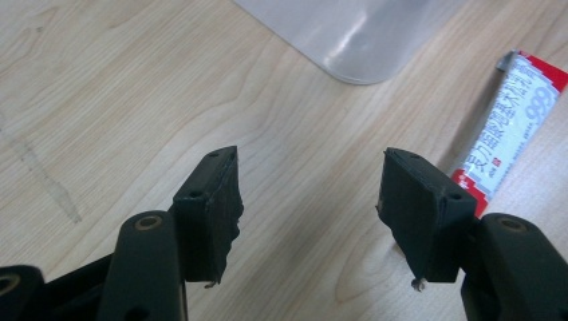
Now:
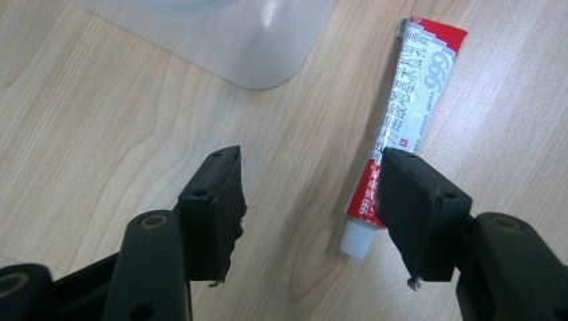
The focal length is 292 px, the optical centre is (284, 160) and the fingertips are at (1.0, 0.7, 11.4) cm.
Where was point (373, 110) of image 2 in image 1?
[462, 128]
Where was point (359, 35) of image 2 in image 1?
[460, 59]
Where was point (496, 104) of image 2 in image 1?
out of view
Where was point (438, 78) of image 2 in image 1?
[539, 111]
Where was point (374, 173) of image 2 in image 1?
[463, 183]
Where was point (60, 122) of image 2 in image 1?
[148, 69]
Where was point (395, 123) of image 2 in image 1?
[491, 141]
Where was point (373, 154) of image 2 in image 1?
[463, 165]
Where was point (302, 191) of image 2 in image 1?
[372, 190]
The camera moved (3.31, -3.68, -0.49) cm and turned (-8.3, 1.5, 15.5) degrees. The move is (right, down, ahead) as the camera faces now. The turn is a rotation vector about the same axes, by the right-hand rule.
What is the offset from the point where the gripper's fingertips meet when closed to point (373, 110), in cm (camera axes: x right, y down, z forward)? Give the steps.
Same point in image 1: (462, 128)
Lens distortion: small
Without the rotation = (462, 128) rotated by (8.3, -1.5, -15.5) degrees = (437, 38)
Disparity in y = 38 - 110 = -72 px
Pixels from centre = 38 - 160 = -122 px
Depth = (focal length × move down - pixels from centre × move ahead) / disparity = (292 × (-3.68) - (-122) × (-0.49)) / (-72) = (-1074.56 - 59.78) / (-72) = -1134.34 / (-72) = 15.8 cm
Right of the camera = (x - centre x) × depth / focal length = (373 - 284) × 15.8 / 292 = 4.8 cm
Down from the camera = (y - centre y) × depth / focal length = (110 - 160) × 15.8 / 292 = -2.7 cm
From the fingertips = (right, down, depth) - fingertips = (4.8, -2.7, 15.8) - (1.0, 0.7, 11.4) = (3.8, -3.4, 4.4) cm
Between the fingers? no
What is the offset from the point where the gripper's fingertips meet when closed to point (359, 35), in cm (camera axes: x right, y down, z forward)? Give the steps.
Same point in image 1: (460, 59)
Lens distortion: small
Without the rotation = (460, 59) rotated by (8.3, -1.5, -15.5) degrees = (422, -35)
Disparity in y = -35 - 35 = -70 px
Pixels from centre = -35 - 160 = -195 px
Depth = (focal length × move down - pixels from centre × move ahead) / disparity = (292 × (-3.68) - (-195) × (-0.49)) / (-70) = (-1074.56 - 95.55) / (-70) = -1170.11 / (-70) = 16.7 cm
Right of the camera = (x - centre x) × depth / focal length = (359 - 284) × 16.7 / 292 = 4.3 cm
Down from the camera = (y - centre y) × depth / focal length = (35 - 160) × 16.7 / 292 = -7.1 cm
From the fingertips = (right, down, depth) - fingertips = (4.3, -7.1, 16.7) - (1.0, 0.7, 11.4) = (3.3, -7.8, 5.3) cm
Between the fingers? no
